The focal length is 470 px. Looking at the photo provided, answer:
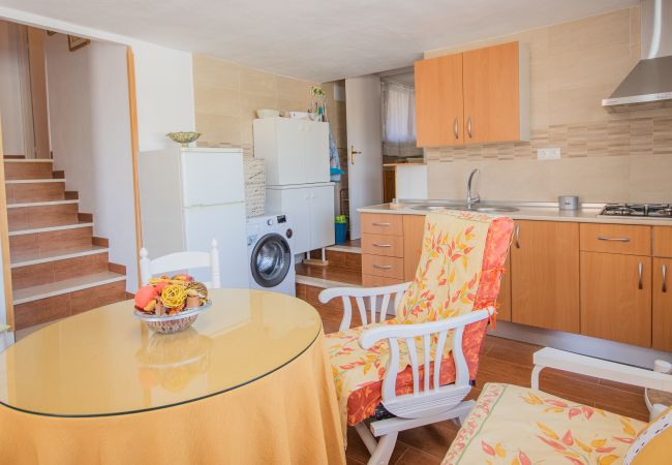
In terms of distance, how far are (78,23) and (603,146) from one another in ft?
12.9

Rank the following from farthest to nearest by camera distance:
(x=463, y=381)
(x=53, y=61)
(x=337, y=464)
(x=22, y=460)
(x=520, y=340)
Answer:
(x=53, y=61) > (x=520, y=340) > (x=463, y=381) > (x=337, y=464) > (x=22, y=460)

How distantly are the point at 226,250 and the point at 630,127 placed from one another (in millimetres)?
3201

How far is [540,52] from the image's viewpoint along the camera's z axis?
3.73 metres

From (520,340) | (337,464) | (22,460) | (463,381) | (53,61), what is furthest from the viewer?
(53,61)

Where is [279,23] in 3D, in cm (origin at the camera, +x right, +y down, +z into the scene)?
(-41, -153, 347)

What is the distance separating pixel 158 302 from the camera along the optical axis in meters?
1.50

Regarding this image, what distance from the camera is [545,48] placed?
12.1 ft

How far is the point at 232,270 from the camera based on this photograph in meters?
4.03

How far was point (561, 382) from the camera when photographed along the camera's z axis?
270 cm

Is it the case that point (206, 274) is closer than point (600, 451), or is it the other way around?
point (600, 451)

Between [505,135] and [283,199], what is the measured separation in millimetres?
2235

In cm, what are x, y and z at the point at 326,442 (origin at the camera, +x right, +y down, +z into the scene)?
(-3, 69, 155)

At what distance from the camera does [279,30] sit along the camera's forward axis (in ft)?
12.0

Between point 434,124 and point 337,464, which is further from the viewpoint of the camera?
point 434,124

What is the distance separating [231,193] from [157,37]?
1363 mm

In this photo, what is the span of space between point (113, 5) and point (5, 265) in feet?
5.91

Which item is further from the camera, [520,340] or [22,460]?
[520,340]

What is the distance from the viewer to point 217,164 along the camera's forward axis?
387cm

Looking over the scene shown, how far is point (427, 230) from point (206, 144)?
2.84 m

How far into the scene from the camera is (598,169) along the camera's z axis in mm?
3541

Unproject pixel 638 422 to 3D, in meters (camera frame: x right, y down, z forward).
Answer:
(0.90, 0.57, 1.41)

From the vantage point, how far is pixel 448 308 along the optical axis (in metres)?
2.05
